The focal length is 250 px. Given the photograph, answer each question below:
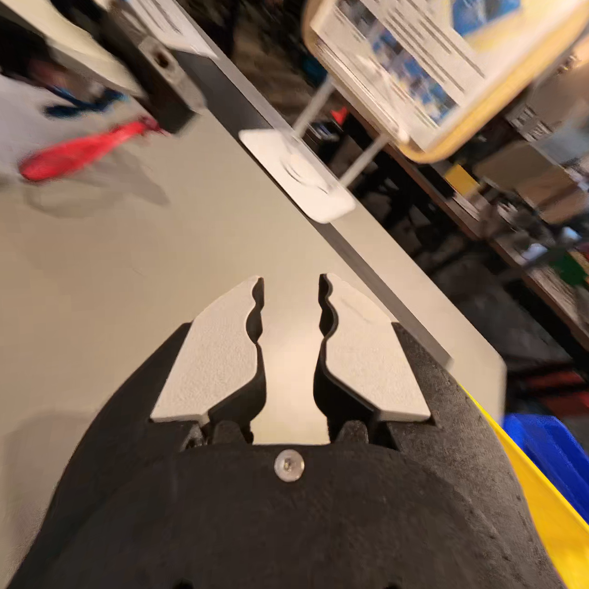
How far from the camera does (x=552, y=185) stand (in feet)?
4.36

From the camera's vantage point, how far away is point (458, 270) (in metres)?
2.73

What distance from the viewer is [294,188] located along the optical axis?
1.518 ft

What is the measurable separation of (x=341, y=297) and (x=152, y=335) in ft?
0.69

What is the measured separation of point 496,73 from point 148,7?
684mm

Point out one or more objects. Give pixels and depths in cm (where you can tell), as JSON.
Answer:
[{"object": "instruction board", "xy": [446, 63], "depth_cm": 34.7}, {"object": "yellow bin", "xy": [541, 494], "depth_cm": 25.2}, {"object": "red cord", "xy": [79, 153]}]

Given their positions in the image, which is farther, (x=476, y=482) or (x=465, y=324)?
(x=465, y=324)

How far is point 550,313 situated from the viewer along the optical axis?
1411 millimetres

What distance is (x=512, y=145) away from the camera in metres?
1.20

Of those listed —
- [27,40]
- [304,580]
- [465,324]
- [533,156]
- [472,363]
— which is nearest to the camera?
[304,580]

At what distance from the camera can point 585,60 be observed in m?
3.72

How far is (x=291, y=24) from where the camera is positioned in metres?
3.21

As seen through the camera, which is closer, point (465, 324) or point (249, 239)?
point (249, 239)

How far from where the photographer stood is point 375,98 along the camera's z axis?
40.5 centimetres

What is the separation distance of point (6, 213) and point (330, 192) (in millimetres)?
465

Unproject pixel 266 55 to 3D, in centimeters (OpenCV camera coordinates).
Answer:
(-34.4, -293.3, 303.0)

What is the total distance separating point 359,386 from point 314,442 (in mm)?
239

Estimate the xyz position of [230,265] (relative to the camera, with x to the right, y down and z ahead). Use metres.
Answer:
(-0.083, -0.037, 0.323)
